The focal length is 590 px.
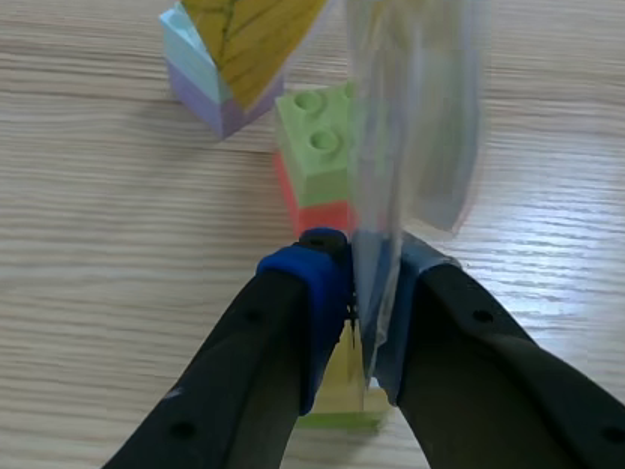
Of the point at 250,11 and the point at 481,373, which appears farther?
the point at 250,11

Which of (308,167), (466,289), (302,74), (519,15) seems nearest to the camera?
(466,289)

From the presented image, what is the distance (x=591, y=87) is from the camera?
24.5 cm

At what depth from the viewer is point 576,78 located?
0.25 m

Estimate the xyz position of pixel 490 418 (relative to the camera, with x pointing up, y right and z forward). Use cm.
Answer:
(-2.7, 2.6, 8.7)

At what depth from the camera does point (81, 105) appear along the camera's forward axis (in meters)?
0.23

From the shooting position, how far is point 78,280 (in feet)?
0.64

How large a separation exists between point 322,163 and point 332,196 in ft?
0.04

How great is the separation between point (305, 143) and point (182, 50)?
0.07m

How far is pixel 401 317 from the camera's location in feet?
0.39

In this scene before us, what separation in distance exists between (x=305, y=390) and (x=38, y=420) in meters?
0.10

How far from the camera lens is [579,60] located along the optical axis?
0.25m

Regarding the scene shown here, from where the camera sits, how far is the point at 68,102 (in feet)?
0.75

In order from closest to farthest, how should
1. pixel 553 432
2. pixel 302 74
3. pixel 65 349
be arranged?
pixel 553 432 < pixel 65 349 < pixel 302 74

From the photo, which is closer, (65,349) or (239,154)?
(65,349)

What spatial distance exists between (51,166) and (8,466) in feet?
0.34

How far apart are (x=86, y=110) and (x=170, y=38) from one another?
0.170 ft

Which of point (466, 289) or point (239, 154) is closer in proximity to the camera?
point (466, 289)

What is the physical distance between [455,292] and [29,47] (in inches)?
8.62

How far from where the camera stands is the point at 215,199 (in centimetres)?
21.1

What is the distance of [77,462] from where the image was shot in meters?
0.17

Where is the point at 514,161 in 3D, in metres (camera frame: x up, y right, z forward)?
(0.028, 0.077, 0.225)

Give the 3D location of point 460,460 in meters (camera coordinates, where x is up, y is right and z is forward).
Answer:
(-0.037, 0.024, 0.098)
